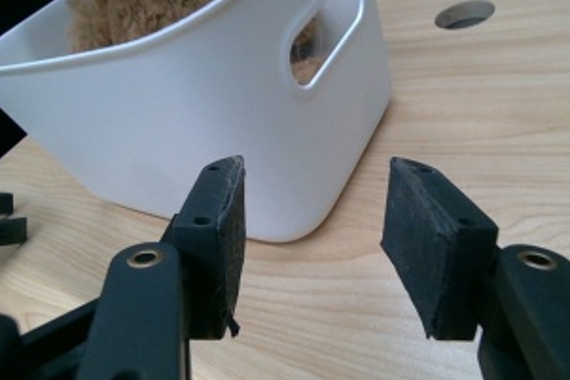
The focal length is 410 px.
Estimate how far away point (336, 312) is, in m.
0.216
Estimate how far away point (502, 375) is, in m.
0.066
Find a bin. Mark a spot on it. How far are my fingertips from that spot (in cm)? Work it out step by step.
Where the fingertips would meet: at (315, 201), depth ≈ 11.2 cm
Bin: at (167, 129), depth ≈ 19.6 cm
Ahead = object depth − fingertip depth = 19.6 − 11.2 = 8.4 cm
Right of the fingertips ≈ -6.4 cm
Down from the fingertips ≈ -2.9 cm
Distance = √(ahead² + right² + down²) = √(8.4² + (-6.4)² + (-2.9)²) = 11.0 cm
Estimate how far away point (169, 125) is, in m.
0.192
